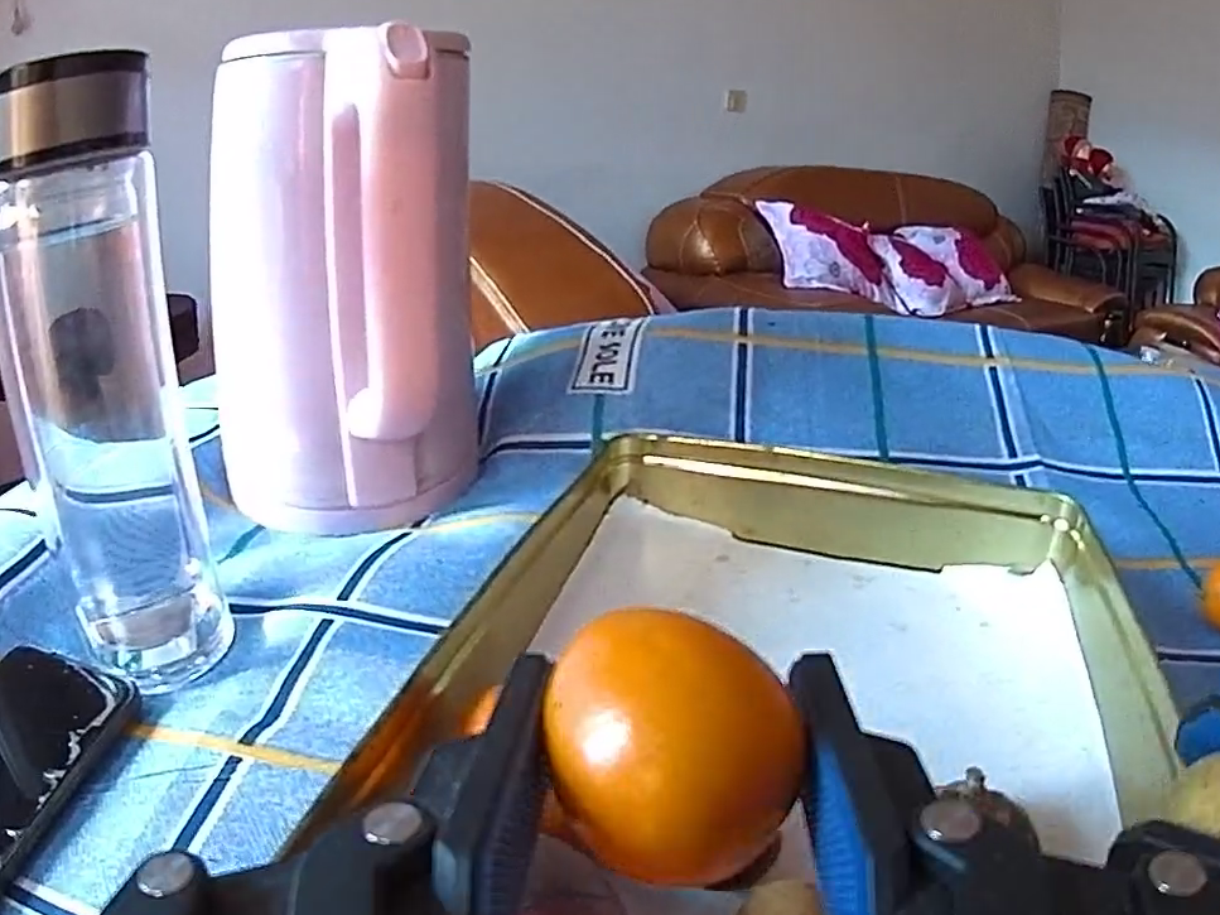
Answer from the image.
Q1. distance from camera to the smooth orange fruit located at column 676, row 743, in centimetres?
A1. 9.1 centimetres

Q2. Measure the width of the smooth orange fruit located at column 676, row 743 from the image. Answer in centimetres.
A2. 3.4 centimetres

